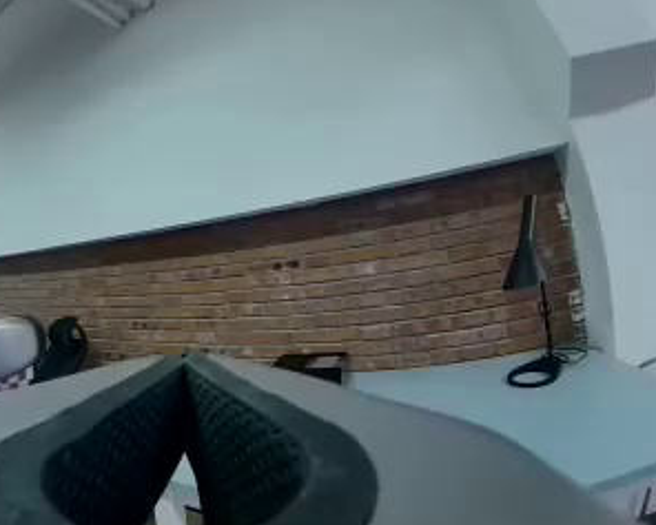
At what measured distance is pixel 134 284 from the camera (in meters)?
1.535

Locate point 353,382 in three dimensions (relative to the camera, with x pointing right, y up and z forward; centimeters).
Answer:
(10.2, -42.1, 125.4)

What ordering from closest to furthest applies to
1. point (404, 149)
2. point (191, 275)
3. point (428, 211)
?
point (404, 149)
point (428, 211)
point (191, 275)

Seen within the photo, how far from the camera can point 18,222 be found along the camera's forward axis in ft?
5.068

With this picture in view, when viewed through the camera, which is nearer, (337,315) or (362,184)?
(362,184)

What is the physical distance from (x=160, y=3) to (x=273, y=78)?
96.3cm

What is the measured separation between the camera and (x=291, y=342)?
1.409 meters

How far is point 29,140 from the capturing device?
5.046ft

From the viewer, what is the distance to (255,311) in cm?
143.4

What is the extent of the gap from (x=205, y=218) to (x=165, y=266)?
0.392 metres

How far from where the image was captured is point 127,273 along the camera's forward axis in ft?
5.051

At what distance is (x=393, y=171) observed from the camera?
1213 millimetres

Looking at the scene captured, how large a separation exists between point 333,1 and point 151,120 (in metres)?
1.029

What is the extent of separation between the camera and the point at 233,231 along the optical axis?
4.756ft

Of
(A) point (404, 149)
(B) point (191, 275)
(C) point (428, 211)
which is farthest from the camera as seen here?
(B) point (191, 275)

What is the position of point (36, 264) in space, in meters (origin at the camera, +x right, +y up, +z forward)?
(-1.885, -0.107, 1.670)

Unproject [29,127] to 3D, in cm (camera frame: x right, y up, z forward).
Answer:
(-199.8, 89.6, 153.8)

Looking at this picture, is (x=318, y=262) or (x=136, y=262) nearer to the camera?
(x=318, y=262)

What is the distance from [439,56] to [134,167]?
1433mm

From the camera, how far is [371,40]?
1213 millimetres

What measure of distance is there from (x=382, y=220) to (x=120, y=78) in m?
1.553

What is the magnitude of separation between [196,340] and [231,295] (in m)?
0.281

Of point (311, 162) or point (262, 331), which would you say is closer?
point (311, 162)
